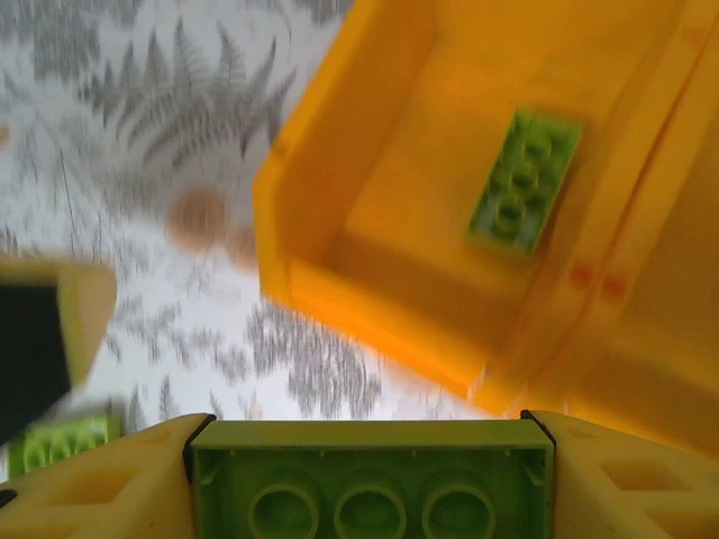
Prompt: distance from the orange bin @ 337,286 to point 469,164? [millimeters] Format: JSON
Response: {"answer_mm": 98}

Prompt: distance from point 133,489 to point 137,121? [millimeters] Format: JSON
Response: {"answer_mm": 274}

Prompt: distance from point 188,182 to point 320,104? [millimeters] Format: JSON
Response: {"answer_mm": 133}

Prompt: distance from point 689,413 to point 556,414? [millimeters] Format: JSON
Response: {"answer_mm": 145}

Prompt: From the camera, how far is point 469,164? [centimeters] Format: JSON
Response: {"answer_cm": 22.6}

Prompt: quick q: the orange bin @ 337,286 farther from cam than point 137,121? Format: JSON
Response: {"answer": false}

